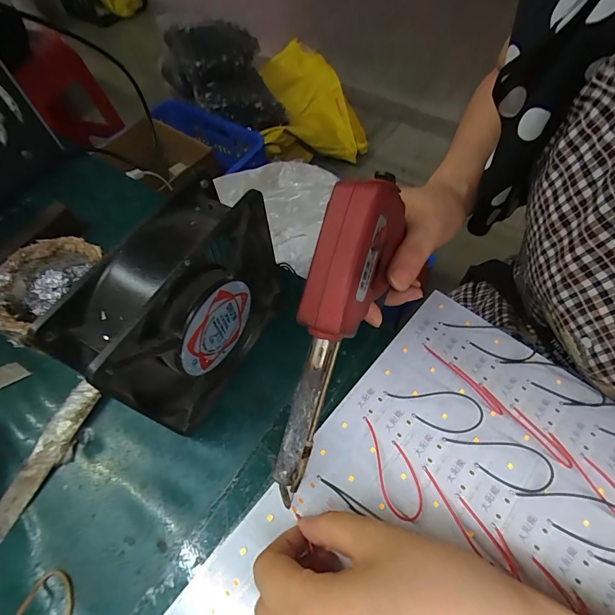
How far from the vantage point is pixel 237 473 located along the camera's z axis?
23.1cm

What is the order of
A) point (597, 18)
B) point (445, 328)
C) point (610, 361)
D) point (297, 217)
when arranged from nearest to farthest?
point (597, 18) < point (610, 361) < point (445, 328) < point (297, 217)

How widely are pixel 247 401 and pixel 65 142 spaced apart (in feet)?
1.088

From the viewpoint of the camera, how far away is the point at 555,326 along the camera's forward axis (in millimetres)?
250

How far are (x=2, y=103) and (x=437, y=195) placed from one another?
1.212 feet

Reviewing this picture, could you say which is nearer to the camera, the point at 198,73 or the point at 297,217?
the point at 297,217

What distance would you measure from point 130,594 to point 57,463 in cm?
9.2

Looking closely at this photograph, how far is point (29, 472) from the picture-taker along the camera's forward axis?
231 millimetres

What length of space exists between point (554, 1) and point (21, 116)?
0.410 m

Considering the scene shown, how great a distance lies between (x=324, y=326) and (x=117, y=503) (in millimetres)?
173

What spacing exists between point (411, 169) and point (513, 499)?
152.2cm

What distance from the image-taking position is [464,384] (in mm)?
252

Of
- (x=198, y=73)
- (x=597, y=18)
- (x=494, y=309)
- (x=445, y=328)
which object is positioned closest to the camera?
(x=597, y=18)

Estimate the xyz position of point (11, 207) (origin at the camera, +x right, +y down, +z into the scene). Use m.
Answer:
(-0.280, -0.094, 0.345)

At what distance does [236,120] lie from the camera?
1.170m

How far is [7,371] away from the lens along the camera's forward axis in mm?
268

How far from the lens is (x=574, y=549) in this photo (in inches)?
8.07

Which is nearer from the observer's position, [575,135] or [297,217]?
[575,135]

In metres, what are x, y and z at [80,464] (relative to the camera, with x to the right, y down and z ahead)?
(-0.147, 0.102, 0.236)

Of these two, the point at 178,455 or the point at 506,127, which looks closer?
the point at 178,455

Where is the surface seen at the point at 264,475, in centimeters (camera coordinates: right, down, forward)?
(-2.7, 10.6, 23.0)

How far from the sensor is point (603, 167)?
20.3 cm

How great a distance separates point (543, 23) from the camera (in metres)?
0.202
